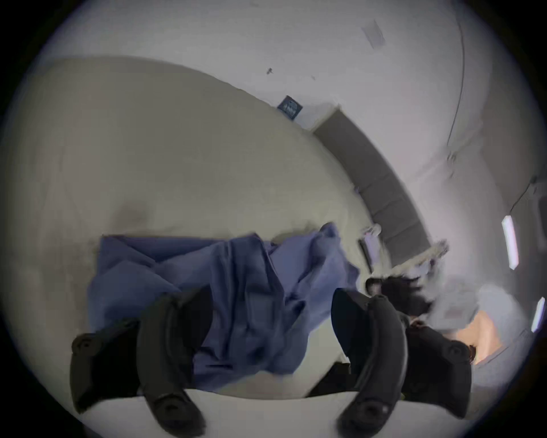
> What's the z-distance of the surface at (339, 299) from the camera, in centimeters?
Around 8.9 centimeters.
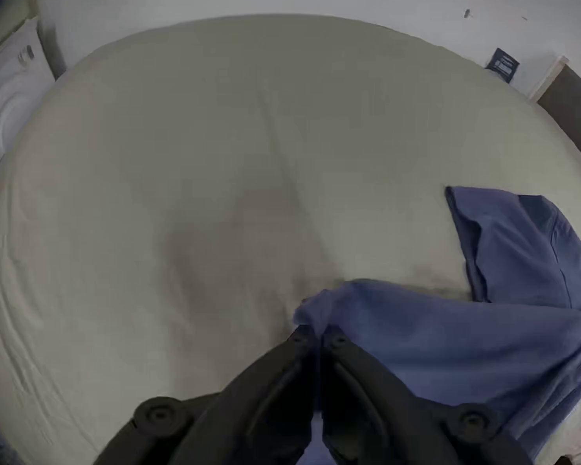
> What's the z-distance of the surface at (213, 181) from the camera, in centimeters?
Around 17.2 centimeters.
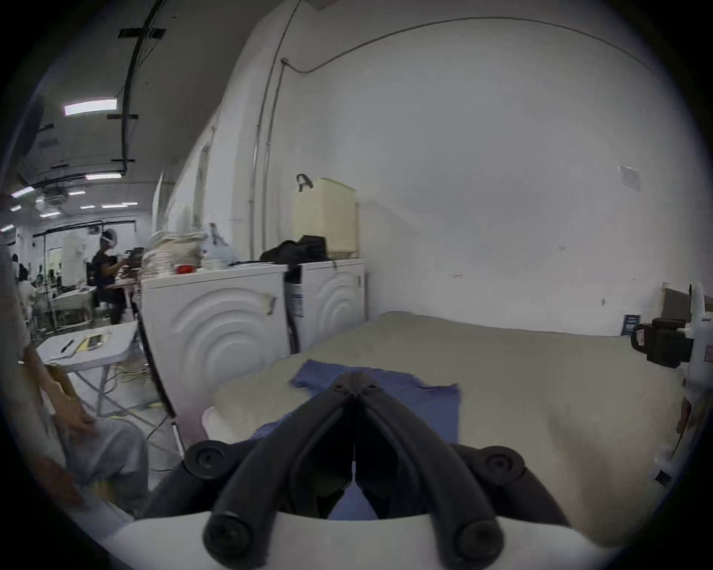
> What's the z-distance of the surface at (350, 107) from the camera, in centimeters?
Around 137.3 centimeters.
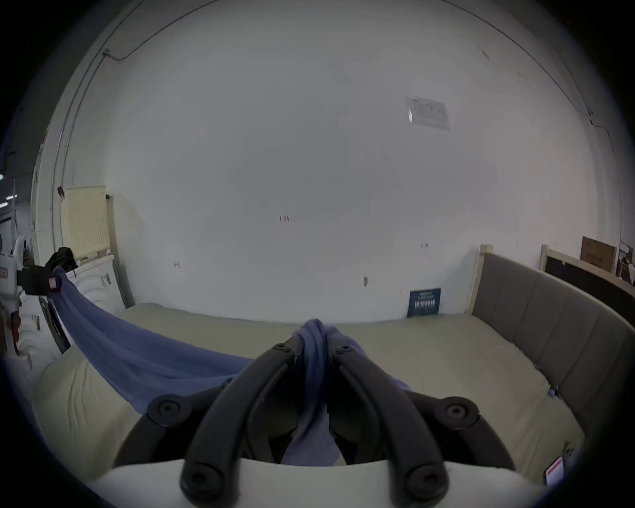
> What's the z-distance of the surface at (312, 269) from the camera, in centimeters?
Around 79.5 centimeters.
